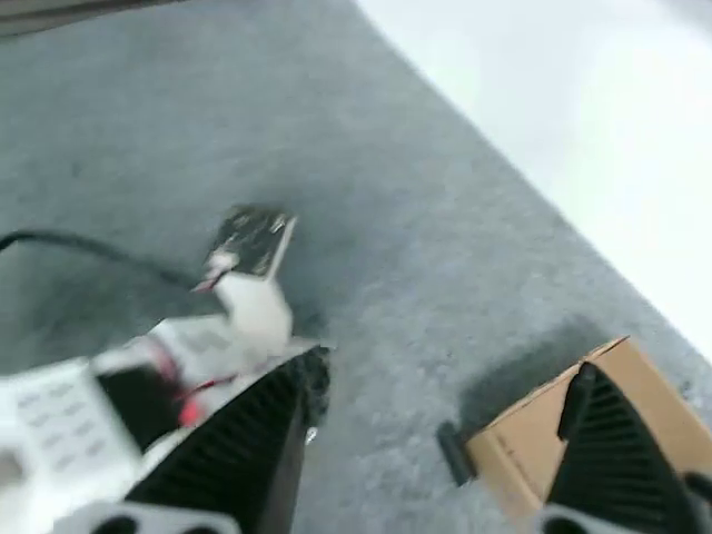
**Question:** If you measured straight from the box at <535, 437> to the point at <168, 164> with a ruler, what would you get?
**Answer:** Approx. 15.6 inches

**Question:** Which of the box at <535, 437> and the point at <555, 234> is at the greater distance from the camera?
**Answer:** The point at <555, 234>

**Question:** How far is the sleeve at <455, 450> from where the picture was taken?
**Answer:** Approx. 14.2 inches

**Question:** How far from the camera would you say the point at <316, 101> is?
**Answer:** Approx. 21.4 inches

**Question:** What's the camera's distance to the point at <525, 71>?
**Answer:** Approx. 19.3 inches

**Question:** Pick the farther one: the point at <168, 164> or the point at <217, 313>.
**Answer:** The point at <168, 164>

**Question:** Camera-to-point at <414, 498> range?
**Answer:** Approx. 13.9 inches

